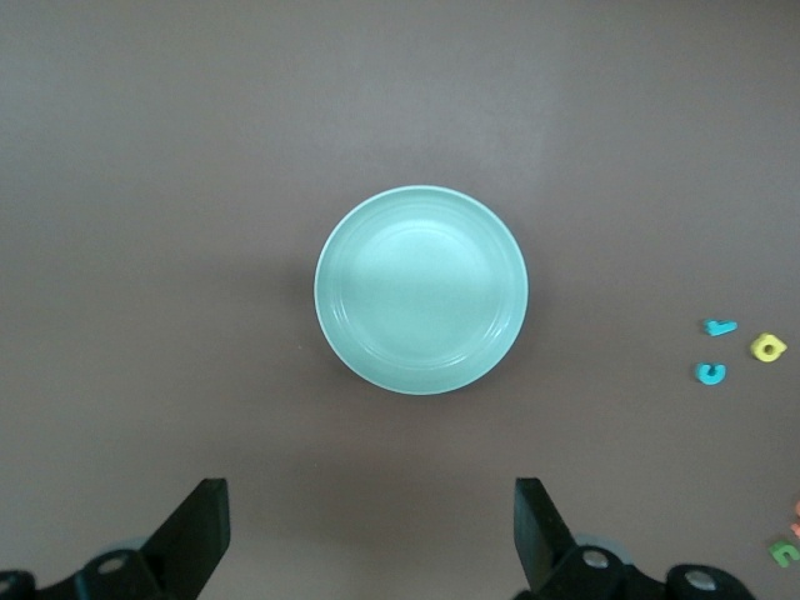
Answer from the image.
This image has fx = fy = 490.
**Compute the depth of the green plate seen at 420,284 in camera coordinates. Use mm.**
467

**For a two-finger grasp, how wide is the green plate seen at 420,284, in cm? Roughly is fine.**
20

